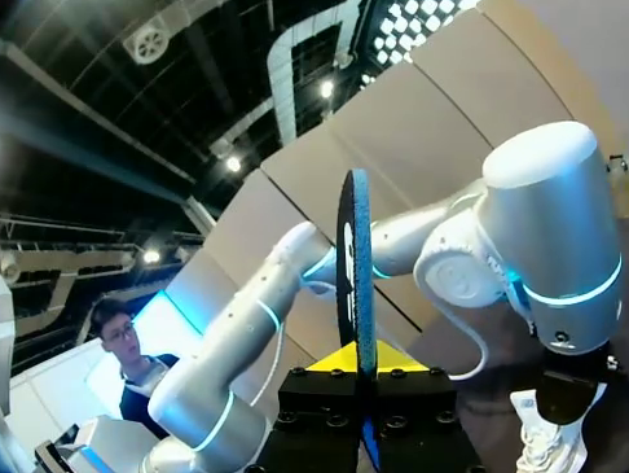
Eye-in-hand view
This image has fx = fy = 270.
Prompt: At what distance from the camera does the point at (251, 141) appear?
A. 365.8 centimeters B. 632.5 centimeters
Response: B. 632.5 centimeters

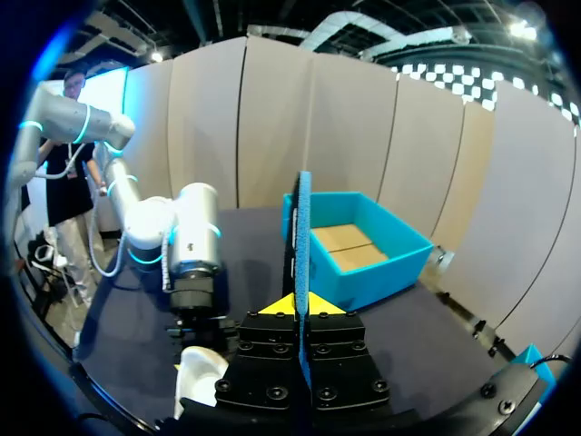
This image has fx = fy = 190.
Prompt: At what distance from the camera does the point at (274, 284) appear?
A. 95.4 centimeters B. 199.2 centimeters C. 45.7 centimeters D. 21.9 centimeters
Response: C. 45.7 centimeters

